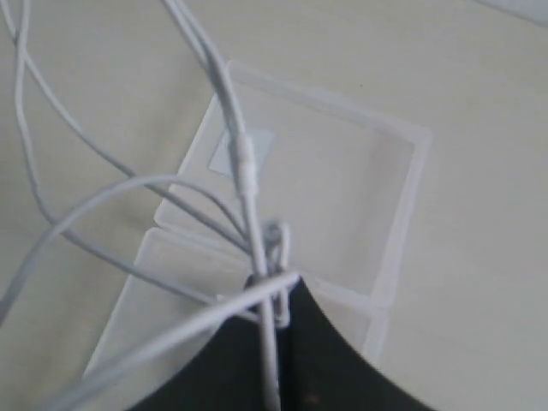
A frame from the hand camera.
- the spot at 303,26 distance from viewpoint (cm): 26.0
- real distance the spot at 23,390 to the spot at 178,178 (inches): 4.5
